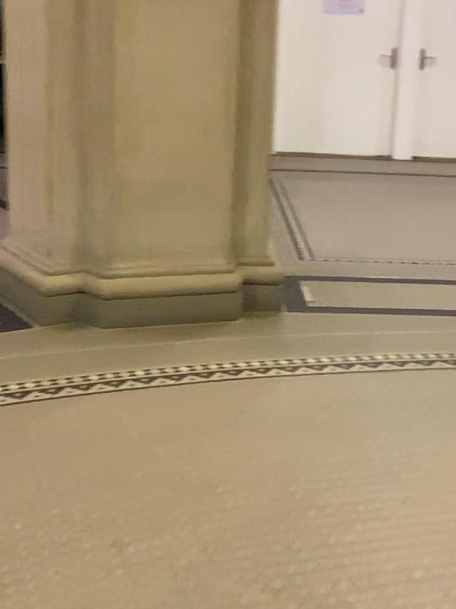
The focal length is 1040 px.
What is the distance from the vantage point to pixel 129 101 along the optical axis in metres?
4.70

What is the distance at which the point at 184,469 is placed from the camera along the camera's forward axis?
3426 millimetres

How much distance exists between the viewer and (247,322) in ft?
16.1

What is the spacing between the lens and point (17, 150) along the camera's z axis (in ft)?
15.9

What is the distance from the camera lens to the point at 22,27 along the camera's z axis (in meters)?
4.71

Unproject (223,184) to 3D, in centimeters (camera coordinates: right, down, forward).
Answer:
(-2, -57, 492)

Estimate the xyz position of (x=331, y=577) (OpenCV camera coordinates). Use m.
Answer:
(0.28, 0.74, 2.81)

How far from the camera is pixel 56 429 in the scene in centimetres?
371

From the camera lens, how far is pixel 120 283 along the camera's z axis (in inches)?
193

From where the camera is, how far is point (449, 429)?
379 cm

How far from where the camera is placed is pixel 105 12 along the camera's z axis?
4596mm

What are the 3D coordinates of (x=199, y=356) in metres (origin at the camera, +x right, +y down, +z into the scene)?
(-0.12, 0.22, 4.45)
